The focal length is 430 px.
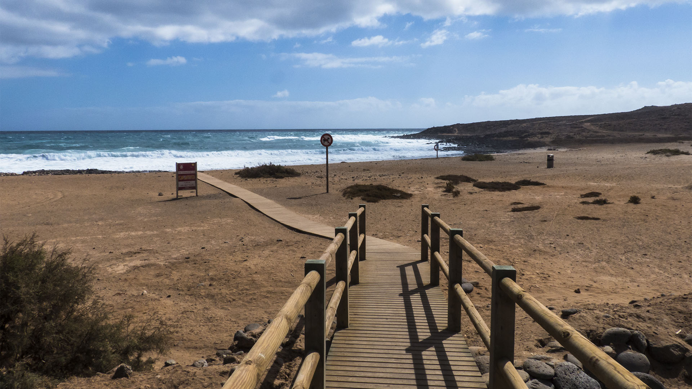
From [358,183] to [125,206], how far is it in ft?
29.1

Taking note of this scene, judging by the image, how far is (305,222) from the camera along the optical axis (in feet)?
34.8

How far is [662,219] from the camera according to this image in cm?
1019

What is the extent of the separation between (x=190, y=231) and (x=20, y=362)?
7.06 meters

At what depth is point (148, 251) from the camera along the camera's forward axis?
325 inches

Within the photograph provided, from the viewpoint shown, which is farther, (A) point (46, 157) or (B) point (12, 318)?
(A) point (46, 157)

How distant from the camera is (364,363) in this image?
3451 millimetres

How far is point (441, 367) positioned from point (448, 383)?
226 mm

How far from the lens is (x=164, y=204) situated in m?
14.2

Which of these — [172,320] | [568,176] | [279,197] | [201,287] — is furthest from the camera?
[568,176]

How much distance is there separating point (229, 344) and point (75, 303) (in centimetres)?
150

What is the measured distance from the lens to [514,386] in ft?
6.91

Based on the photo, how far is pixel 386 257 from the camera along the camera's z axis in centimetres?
693

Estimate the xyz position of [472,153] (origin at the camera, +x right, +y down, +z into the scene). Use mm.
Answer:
(13019, -4253, 44406)

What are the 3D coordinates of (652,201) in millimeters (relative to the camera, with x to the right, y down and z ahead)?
(8876, 193, 12461)

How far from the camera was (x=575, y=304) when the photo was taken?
5332mm

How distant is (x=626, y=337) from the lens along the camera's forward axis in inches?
153

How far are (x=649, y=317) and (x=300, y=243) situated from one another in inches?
233

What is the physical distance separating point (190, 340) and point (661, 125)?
77588 mm

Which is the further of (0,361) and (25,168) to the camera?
(25,168)

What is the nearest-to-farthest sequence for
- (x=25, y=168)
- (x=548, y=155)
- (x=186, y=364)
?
(x=186, y=364)
(x=548, y=155)
(x=25, y=168)

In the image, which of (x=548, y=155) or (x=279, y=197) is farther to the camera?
(x=548, y=155)

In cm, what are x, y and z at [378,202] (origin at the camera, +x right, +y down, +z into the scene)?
(106, 26, 1404)
